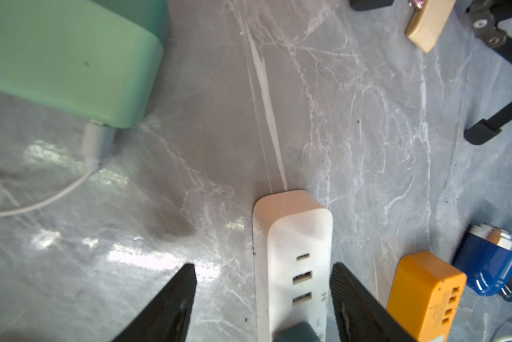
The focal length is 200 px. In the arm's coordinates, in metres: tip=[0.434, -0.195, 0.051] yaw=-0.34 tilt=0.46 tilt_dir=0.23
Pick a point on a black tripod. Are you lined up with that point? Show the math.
Black tripod: at (500, 3)
Going straight down, the gripper lands at: (255, 255)
Gap right in the image ≈ 0.157 m
Gap up in the image ≈ 0.131 m
Image right, in the arm's axes = (cos(yaw), sin(yaw)) = (cos(-0.34), sin(-0.34)) = (0.943, -0.333)
Image up, in the arm's axes = (-sin(yaw), cos(yaw)) = (0.333, 0.943)
Move = gap right * image right + gap up * image up = 0.157 * (0.943, -0.333) + 0.131 * (0.333, 0.943) = (0.192, 0.071) m
Goal = tip + move = (0.434, -0.195) + (0.192, 0.071) = (0.626, -0.124) m
Distance to move = sqrt(0.192^2 + 0.071^2) = 0.205 m
Lined up (within 0.02 m)? 0.205 >= 0.02, so no
